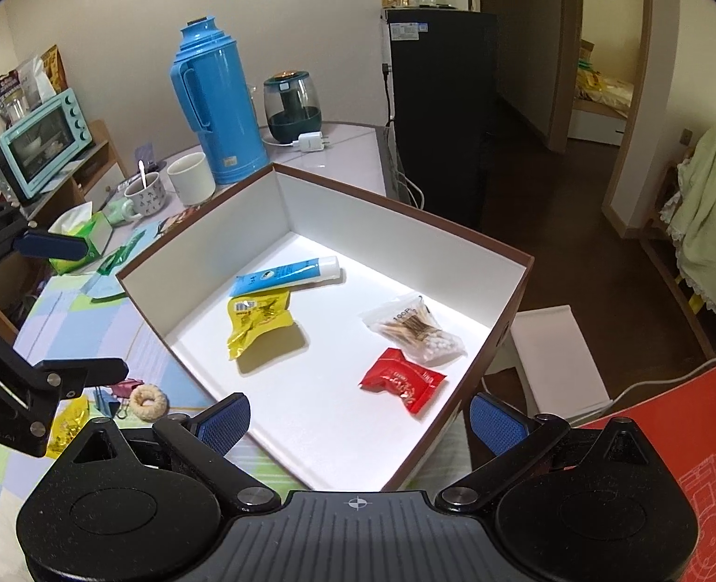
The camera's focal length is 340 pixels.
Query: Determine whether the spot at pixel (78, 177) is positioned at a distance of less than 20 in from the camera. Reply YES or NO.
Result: NO
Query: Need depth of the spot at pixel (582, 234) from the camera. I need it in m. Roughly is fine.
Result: Roughly 1.58 m from the viewpoint.
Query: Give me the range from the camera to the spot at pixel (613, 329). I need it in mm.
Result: Its depth is about 1183 mm.
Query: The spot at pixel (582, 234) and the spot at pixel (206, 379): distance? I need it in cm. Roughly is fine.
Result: That's roughly 188 cm.
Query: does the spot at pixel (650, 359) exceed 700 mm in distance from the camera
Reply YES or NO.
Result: YES
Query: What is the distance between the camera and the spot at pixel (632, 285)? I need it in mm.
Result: Approximately 1322 mm.
